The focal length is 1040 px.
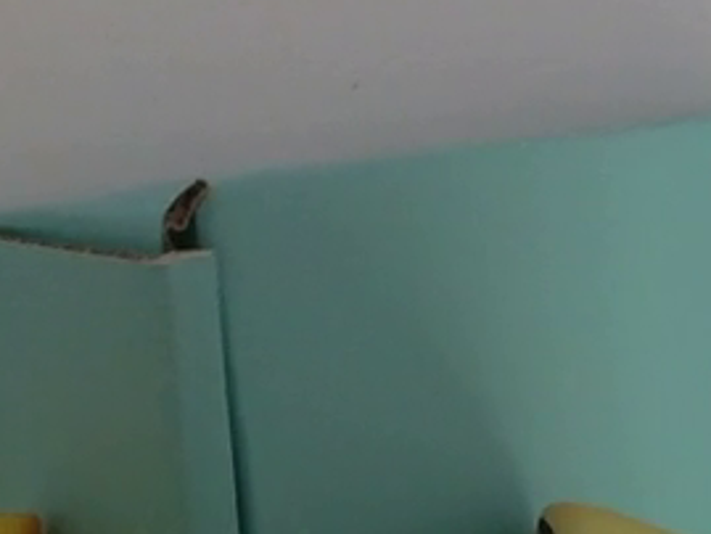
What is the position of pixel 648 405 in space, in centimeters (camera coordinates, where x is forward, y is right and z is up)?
(10.9, 3.0, -1.4)

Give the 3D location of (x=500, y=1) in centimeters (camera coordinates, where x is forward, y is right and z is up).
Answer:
(15.0, 2.1, 3.9)

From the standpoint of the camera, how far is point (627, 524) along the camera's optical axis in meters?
0.089

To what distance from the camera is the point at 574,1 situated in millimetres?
161

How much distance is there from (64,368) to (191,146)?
1.62 inches

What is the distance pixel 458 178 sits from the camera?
0.091 m

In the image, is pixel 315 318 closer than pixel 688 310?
Yes

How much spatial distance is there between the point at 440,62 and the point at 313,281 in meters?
0.072

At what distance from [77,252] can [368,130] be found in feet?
0.206

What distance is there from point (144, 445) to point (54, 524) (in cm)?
1.9

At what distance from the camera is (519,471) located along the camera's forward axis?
0.096 m

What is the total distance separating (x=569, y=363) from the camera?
0.101m

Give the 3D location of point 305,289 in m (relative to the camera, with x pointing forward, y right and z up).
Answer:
(0.079, -0.004, -0.002)

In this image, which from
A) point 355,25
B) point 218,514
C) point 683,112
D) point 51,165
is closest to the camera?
point 218,514

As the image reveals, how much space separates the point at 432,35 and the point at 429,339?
0.066 m

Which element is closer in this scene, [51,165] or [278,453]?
[278,453]

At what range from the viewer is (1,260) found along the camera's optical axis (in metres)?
0.091

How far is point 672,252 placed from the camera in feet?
0.366

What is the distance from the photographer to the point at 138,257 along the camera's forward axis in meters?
0.075

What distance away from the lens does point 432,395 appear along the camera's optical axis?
0.290 ft

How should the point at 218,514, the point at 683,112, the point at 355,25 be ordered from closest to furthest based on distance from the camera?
1. the point at 218,514
2. the point at 355,25
3. the point at 683,112

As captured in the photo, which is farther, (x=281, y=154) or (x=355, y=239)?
(x=281, y=154)
